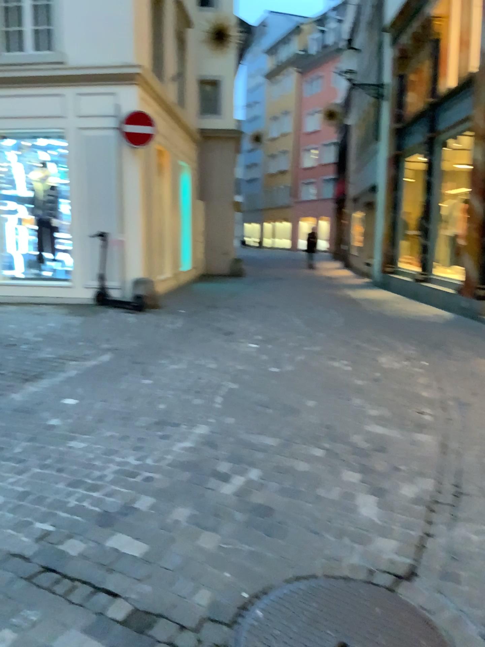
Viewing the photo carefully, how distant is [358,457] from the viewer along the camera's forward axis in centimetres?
310

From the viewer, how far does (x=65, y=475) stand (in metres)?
2.83

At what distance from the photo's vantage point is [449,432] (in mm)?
3510

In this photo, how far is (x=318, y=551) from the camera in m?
2.23

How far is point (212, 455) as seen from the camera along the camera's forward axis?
121 inches

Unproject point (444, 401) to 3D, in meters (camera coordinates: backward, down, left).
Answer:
(-4.09, 0.65, -1.54)

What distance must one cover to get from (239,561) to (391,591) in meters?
0.59

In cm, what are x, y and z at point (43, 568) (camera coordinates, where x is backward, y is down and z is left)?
(-207, 96, 76)

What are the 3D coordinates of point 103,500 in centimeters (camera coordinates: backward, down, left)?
(-256, 87, 66)

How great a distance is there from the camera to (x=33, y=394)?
4.23 metres

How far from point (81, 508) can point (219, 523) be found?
66 centimetres

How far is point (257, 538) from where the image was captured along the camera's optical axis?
231 centimetres

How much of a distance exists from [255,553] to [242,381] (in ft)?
7.56

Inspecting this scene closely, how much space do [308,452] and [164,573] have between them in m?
1.30

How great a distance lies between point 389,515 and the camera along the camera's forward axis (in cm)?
250

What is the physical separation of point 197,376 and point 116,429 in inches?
49.5

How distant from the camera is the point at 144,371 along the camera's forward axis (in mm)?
4789
